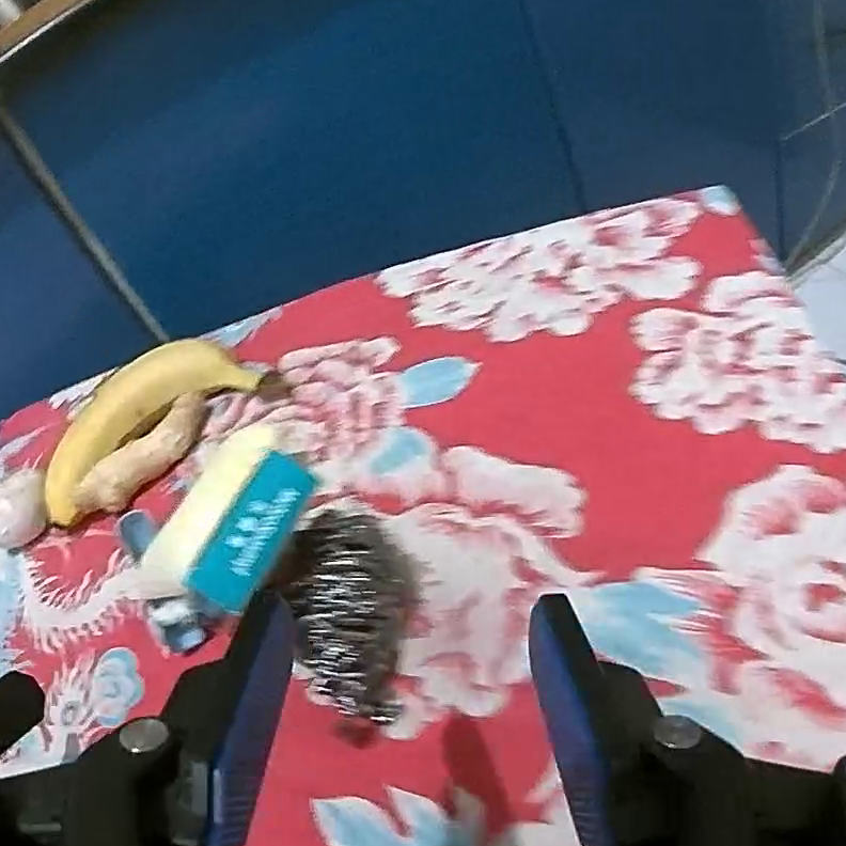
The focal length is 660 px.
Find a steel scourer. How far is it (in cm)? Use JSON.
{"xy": [360, 606], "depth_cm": 20.6}
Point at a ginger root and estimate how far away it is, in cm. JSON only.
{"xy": [141, 461], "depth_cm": 33.5}
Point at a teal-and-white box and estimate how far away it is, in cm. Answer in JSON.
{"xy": [248, 536], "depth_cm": 18.5}
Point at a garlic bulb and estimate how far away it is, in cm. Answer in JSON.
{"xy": [13, 507], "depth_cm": 33.6}
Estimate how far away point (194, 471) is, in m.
0.336
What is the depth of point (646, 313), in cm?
28.8
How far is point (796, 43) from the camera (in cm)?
70.0
